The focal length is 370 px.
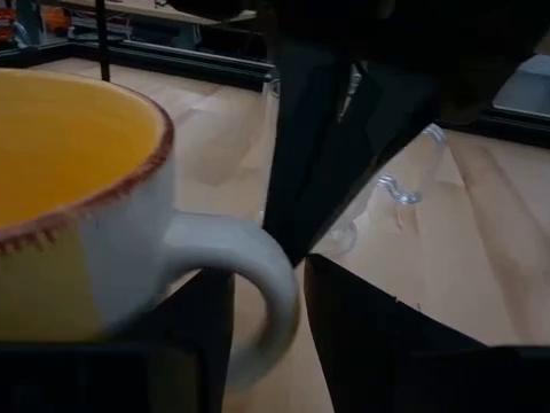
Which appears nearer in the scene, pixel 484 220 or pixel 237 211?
pixel 237 211

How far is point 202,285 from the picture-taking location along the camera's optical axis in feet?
0.266

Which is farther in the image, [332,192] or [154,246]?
[332,192]

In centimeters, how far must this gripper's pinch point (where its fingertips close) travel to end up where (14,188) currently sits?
8.8

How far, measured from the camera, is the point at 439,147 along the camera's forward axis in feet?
1.366

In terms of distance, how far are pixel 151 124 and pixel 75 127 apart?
3.6 centimetres

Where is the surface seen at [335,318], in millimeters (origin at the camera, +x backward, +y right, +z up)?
(-84, 13, -25)

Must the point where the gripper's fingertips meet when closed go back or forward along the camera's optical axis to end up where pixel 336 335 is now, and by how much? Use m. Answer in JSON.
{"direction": "back", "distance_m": 0.026}

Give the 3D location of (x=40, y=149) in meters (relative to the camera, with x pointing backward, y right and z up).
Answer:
(-0.108, -0.072, 0.018)

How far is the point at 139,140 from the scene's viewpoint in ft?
0.295

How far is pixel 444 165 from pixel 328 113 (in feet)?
1.054

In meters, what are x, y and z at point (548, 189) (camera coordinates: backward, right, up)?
(-0.359, 0.248, 0.015)

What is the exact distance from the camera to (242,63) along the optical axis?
55.0cm

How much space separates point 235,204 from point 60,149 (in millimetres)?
153

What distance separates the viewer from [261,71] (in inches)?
20.95

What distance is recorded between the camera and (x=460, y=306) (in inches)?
8.04

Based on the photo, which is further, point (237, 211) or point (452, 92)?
point (237, 211)

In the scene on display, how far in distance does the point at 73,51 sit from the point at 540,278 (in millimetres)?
620

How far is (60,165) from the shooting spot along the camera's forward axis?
10.9 cm

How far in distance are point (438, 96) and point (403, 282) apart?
0.142m

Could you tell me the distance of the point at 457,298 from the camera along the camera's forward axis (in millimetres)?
210

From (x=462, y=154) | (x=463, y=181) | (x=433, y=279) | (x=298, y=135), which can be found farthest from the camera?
(x=462, y=154)

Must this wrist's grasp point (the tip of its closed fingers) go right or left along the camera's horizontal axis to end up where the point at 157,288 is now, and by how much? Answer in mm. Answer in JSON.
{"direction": "left", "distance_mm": 25}

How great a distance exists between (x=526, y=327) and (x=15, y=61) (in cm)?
58.5

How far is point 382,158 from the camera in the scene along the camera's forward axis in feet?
0.322

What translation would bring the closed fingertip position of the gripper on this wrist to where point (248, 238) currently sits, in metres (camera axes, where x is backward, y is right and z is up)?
(0.024, -0.007, 0.013)

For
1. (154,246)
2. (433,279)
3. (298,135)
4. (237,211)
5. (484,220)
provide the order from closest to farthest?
(154,246), (298,135), (433,279), (237,211), (484,220)
